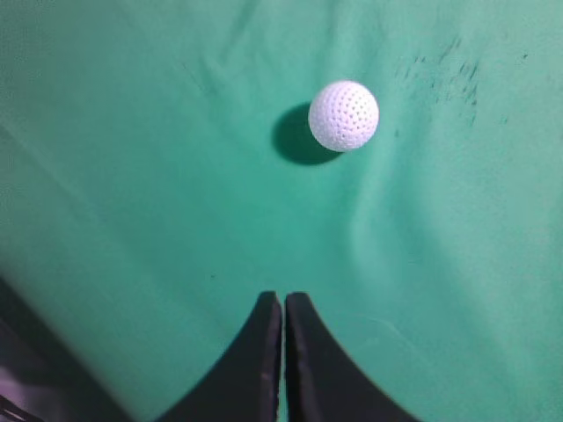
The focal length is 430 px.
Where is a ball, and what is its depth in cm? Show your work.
Location: (345, 109)
Endpoints: (318, 141), (369, 91)
Apparent size = sqrt((369 - 318)**2 + (141 - 91)**2) = 71 px
Actual size ~ 4.0 cm
Distance from the camera = focal length * actual size / apparent size = 430 * 4.0 / 71 = 24.2 cm
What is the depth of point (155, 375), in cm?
26.7
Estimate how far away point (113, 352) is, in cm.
27.0
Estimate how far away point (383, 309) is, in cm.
26.3
